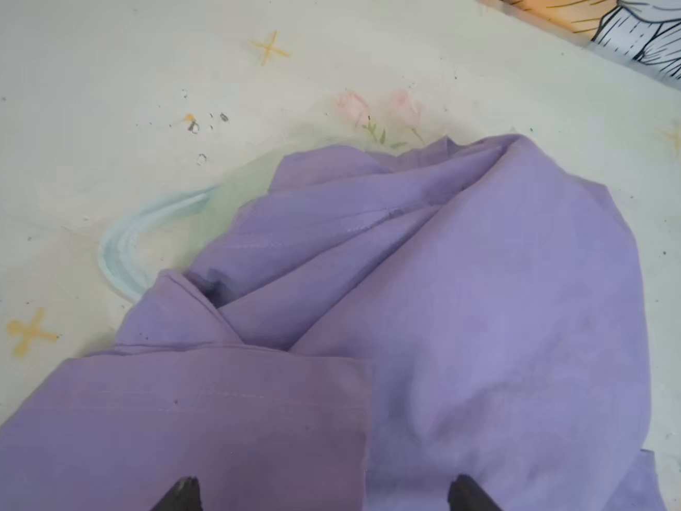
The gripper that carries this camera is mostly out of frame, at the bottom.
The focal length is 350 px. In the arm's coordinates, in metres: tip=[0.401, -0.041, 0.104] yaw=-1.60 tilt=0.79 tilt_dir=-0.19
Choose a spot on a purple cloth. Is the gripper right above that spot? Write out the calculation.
Purple cloth: at (440, 268)
Where the gripper would land: (296, 463)
Offset right in the image ≈ 0.055 m
Offset up in the image ≈ 0.077 m
Image right, in the arm's axes = (cos(yaw), sin(yaw)) = (cos(-1.60), sin(-1.60)) = (-0.029, -1.000)
Image up, in the arm's axes = (-sin(yaw), cos(yaw)) = (1.000, -0.029)
Move = offset right × image right + offset up × image up = 0.055 × (-0.029, -1.000) + 0.077 × (1.000, -0.029) = (0.075, -0.057) m
Goal = tip + move = (0.401, -0.041) + (0.075, -0.057) = (0.476, -0.098) m
Length of the move = √(0.075² + (-0.057)²) = 0.094 m
Lined up (within 0.02 m)? 0.094 ≥ 0.02, so no
